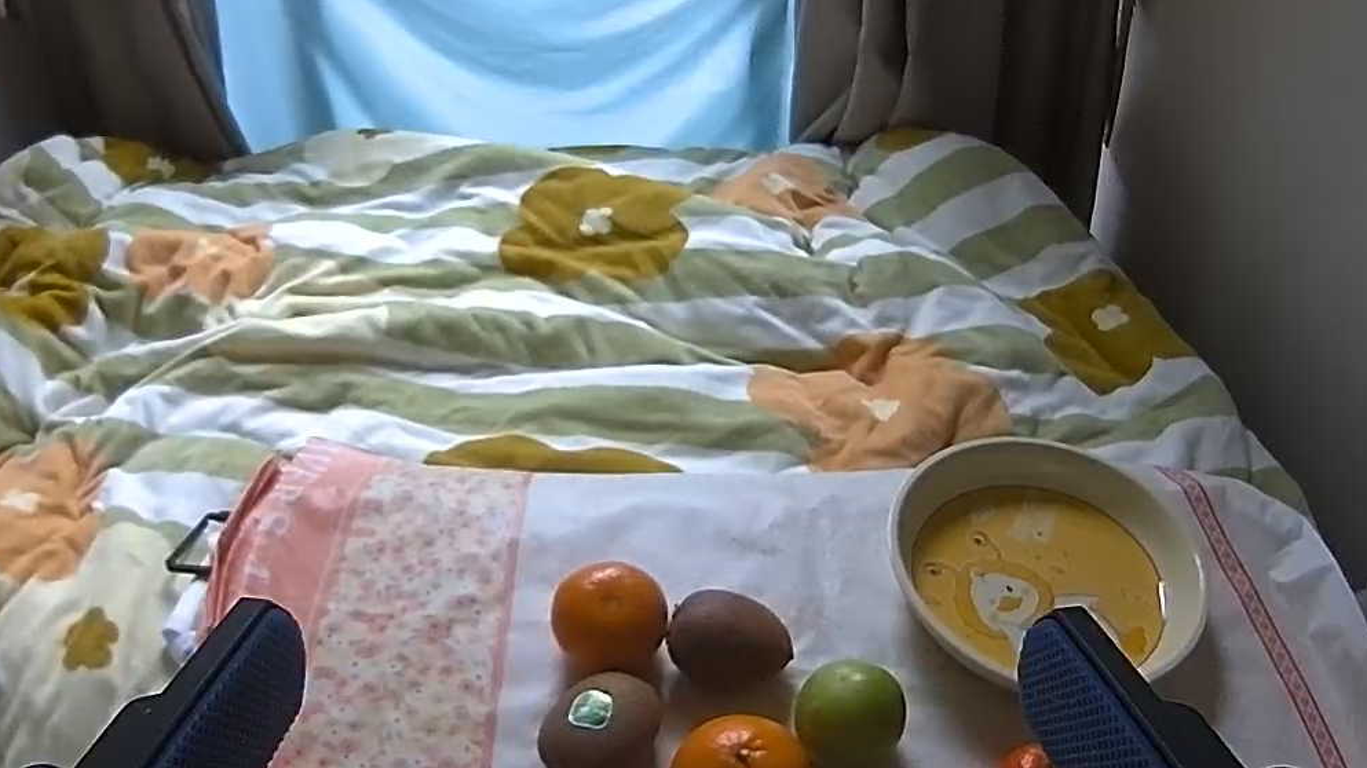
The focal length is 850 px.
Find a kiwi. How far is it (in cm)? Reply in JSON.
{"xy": [728, 635], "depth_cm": 38.4}
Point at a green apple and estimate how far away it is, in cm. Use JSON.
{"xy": [850, 717], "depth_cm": 34.1}
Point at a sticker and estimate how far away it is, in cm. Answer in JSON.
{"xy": [592, 708], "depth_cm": 34.9}
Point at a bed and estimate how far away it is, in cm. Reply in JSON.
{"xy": [533, 297], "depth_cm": 101.1}
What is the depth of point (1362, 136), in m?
0.76
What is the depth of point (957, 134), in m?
1.24
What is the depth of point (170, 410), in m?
0.86
